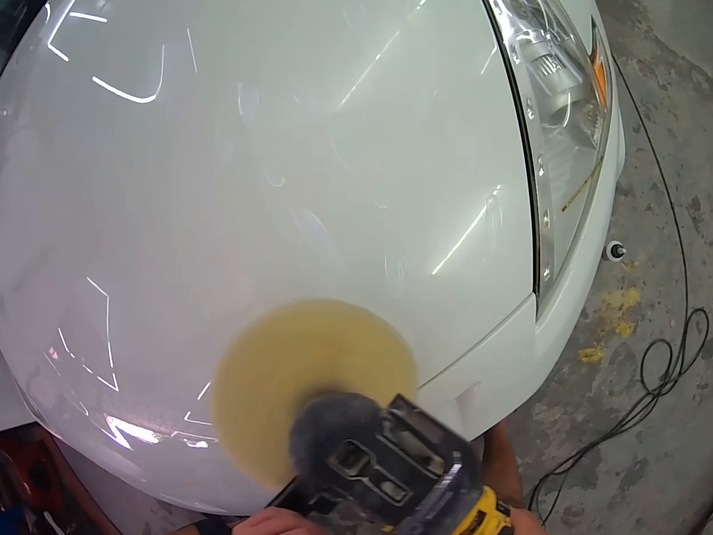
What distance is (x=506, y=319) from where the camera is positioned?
1.267 feet

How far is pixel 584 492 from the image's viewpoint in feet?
2.908

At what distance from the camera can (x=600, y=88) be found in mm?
313

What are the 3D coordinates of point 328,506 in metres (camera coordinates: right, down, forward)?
(-0.029, 0.193, 0.235)

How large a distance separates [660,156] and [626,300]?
0.587 m

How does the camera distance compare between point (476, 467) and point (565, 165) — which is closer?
point (476, 467)

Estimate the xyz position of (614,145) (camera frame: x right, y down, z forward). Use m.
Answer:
(0.368, -0.184, 0.383)

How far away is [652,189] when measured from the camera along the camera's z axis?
0.888 metres

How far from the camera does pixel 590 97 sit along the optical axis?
0.317 metres

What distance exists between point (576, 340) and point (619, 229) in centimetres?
40.9

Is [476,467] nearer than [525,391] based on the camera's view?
Yes

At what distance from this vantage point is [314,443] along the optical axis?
0.228 meters

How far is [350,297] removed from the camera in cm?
34.7

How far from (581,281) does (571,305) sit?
38 millimetres

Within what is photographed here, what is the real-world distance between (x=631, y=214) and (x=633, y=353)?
0.485 m

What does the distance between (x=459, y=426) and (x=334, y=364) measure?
275 mm

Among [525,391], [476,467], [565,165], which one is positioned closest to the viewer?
[476,467]

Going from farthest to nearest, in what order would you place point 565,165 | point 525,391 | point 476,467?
point 525,391 > point 565,165 > point 476,467

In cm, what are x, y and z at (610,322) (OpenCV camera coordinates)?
(82.3, 17.9, 91.3)

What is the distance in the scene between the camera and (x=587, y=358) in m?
0.937

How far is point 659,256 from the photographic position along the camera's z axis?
87.8 cm

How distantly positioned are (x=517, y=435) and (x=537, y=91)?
1.050m
